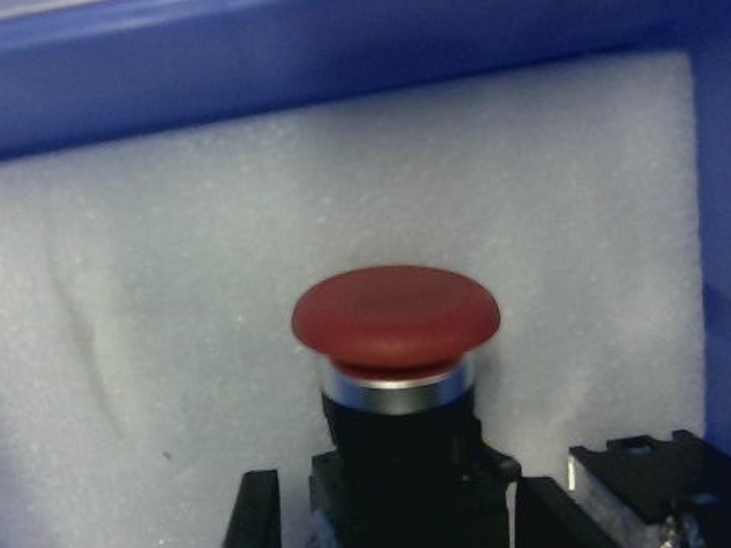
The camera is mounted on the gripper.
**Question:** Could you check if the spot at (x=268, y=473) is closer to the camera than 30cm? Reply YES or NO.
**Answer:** YES

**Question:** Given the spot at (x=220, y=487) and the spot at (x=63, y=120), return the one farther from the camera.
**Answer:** spot at (x=220, y=487)

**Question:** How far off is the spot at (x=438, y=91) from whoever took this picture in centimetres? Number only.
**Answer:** 14.5

